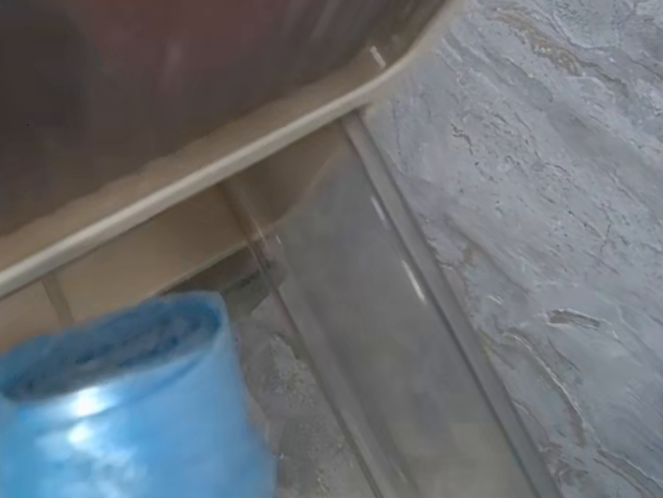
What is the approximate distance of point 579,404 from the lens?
295 millimetres

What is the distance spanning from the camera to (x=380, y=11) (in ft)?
0.317

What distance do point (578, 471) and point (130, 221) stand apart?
0.249 meters

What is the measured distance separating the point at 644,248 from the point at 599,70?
85 millimetres

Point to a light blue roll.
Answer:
[141,482]

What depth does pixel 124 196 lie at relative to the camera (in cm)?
9.0

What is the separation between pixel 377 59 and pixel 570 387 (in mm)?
224

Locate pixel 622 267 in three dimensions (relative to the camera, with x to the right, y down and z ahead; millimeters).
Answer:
(125, 8, 320)

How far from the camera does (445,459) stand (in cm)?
26.9

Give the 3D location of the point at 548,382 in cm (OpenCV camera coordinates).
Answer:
(8.7, 5.3, 29.3)

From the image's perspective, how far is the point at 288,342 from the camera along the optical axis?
25.8 cm

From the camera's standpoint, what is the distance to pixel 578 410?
29.4cm

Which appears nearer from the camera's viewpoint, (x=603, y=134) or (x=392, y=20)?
(x=392, y=20)

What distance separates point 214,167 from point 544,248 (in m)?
0.239

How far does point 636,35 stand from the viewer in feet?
1.183

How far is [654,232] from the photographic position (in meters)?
0.331
